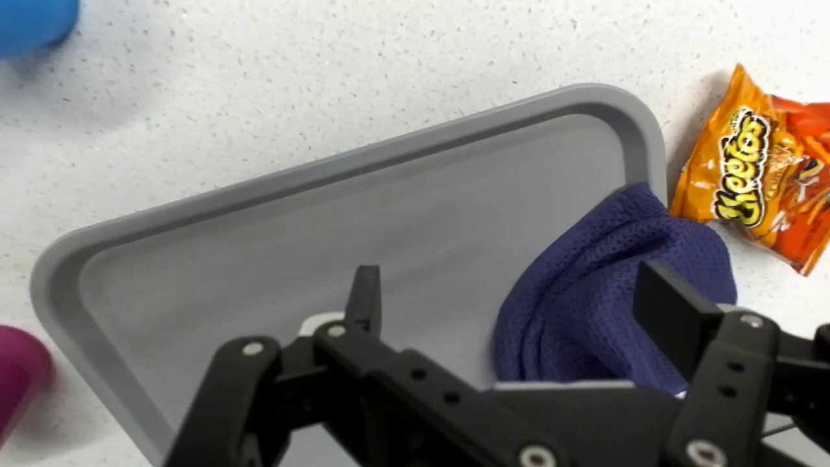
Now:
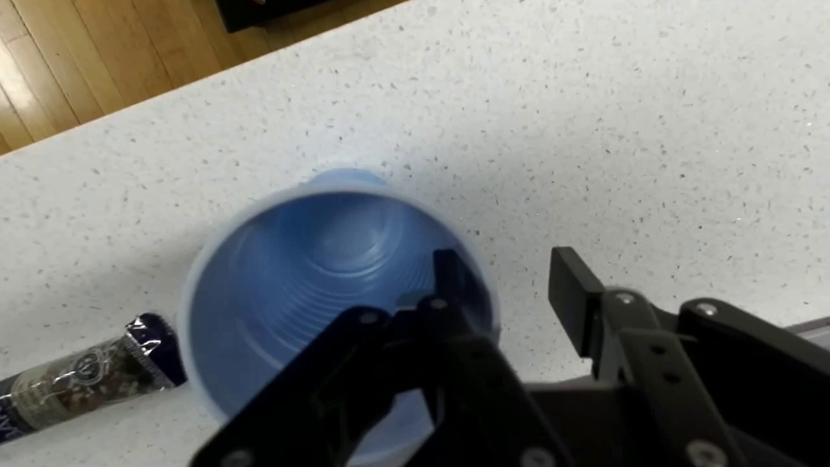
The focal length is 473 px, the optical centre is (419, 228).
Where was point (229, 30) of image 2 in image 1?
out of view
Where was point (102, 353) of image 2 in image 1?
out of view
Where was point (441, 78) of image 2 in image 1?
out of view
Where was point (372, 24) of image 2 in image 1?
out of view
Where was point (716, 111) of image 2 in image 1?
out of view
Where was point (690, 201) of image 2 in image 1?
out of view
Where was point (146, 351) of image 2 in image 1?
out of view
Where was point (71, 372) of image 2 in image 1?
out of view
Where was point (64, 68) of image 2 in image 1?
out of view
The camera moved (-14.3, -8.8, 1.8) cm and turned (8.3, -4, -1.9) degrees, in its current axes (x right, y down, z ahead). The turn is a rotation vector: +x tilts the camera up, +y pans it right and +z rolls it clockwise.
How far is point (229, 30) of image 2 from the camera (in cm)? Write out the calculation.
Same point in image 1: out of view, so can't triangulate
Depth by eye: about 96.6 cm
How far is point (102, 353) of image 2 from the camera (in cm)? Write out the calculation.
Same point in image 1: out of view, so can't triangulate
Depth by eye: about 25.7 cm
